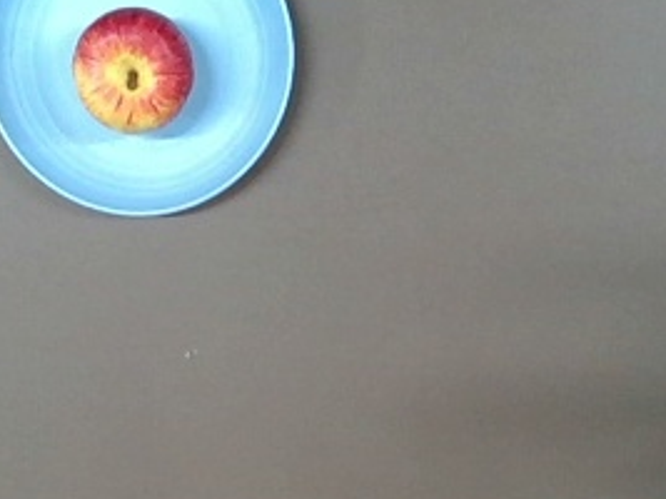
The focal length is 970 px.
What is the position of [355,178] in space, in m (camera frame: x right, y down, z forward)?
(0.014, -0.045, 0.642)

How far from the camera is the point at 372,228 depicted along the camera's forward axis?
0.646 m

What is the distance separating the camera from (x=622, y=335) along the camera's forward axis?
65.4cm

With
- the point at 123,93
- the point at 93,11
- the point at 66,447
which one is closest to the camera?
the point at 123,93

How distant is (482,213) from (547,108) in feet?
0.254

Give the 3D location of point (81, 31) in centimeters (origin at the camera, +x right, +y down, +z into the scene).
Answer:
(-16.1, -13.8, 62.3)

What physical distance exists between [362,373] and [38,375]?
22.4cm

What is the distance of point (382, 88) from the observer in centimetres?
63.6

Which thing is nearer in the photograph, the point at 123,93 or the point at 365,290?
the point at 123,93

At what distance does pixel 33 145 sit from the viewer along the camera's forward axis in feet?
2.043

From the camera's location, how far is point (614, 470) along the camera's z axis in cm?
66.4

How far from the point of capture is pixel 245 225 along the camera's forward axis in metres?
0.645

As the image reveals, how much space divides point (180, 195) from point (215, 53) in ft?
0.303

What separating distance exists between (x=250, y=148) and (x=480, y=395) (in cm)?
22.6

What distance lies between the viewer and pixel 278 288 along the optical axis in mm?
650

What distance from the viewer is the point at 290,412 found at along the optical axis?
0.660 m

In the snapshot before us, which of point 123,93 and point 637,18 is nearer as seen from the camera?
point 123,93

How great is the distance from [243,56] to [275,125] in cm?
4.9

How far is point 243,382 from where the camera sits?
0.657 meters

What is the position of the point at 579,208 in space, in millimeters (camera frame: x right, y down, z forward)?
(160, -26, 644)

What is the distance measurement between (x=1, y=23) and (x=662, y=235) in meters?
0.447

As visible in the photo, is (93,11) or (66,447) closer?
(93,11)

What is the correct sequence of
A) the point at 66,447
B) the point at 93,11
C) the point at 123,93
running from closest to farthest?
1. the point at 123,93
2. the point at 93,11
3. the point at 66,447
